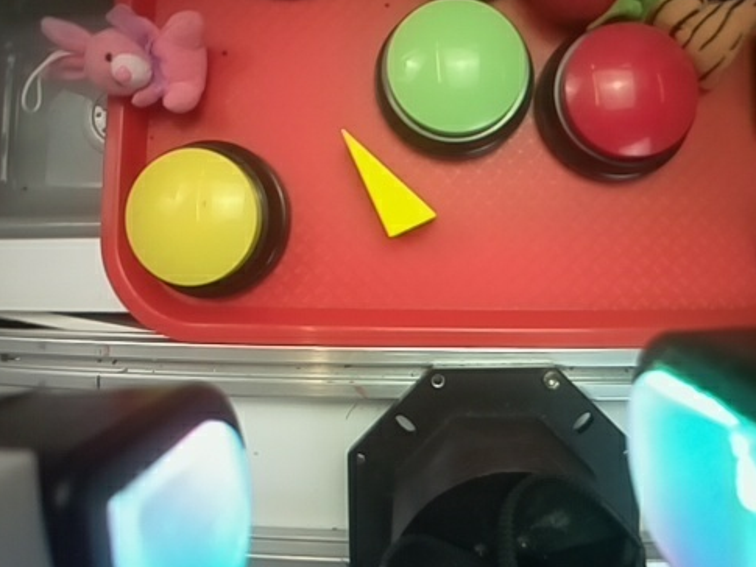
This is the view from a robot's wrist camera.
Of the small matte yellow wedge block @ (387,186) and the pink plush bunny, how many sit further right in the photo than the pink plush bunny: one or none? Answer in JSON. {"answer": "one"}
Working up from the photo's lower edge, would the pink plush bunny be met later than the small matte yellow wedge block @ (387,186)? Answer in JSON. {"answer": "yes"}
True or false: from the camera, it is false that the pink plush bunny is left of the light green button @ (455,70)? Answer in JSON. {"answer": "false"}
After rotating this photo by 180 degrees, is the small matte yellow wedge block @ (387,186) to the right or left of the red button @ (625,91)? Answer in JSON. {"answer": "right"}
